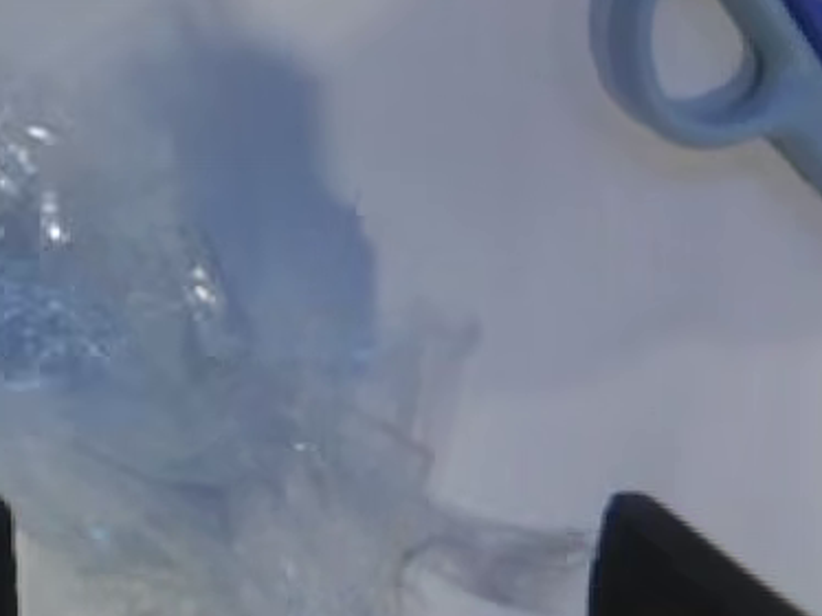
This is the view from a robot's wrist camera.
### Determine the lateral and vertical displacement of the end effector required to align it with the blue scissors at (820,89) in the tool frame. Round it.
Right: 8 cm; up: 4 cm

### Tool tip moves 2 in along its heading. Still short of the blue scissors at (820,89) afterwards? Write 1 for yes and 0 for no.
1

